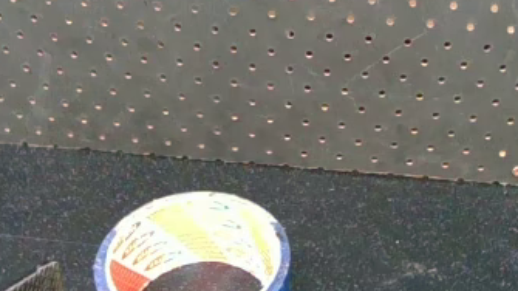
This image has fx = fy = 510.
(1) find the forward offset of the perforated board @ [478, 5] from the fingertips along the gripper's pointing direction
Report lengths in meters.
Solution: approximately 0.236 meters
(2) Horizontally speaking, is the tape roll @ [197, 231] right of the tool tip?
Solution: no
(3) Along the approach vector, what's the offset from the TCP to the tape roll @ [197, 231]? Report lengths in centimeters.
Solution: approximately 13.9 centimeters
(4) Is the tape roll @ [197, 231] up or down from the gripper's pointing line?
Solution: down
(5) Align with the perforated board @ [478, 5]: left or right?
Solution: right
